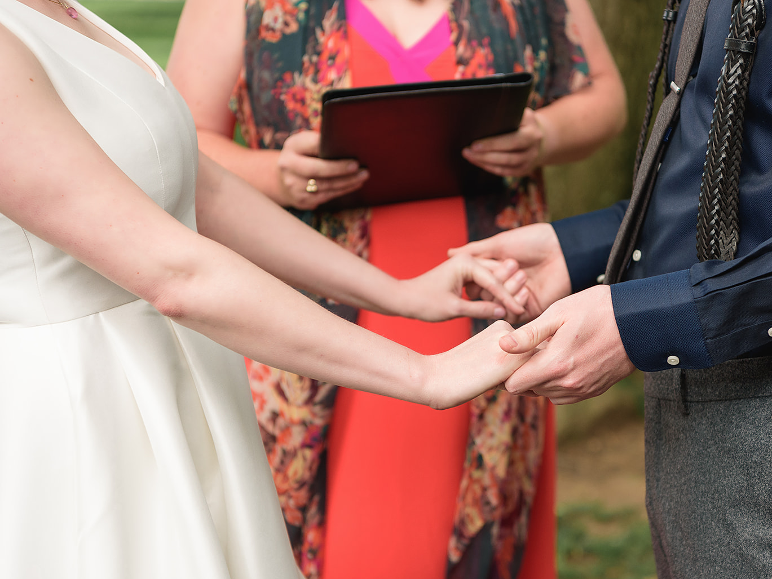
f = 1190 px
Query: how far the shirt cuff at pixel (x=660, y=323) from the black leather folder at pixel (x=419, y=135)
Result: 0.44 meters
Query: Which has more distance from the camera: the black leather folder or the shirt cuff at pixel (x=660, y=323)?
Result: That would be the black leather folder.
Query: How far apart are the spot at (x=310, y=194) and the spot at (x=140, y=392) in real space, point to point?
Result: Best guess: 0.47 meters.
Query: Which one is more distant from the lens: the spot at (x=140, y=392) or the spot at (x=427, y=140)?
Result: The spot at (x=427, y=140) is the farther one.
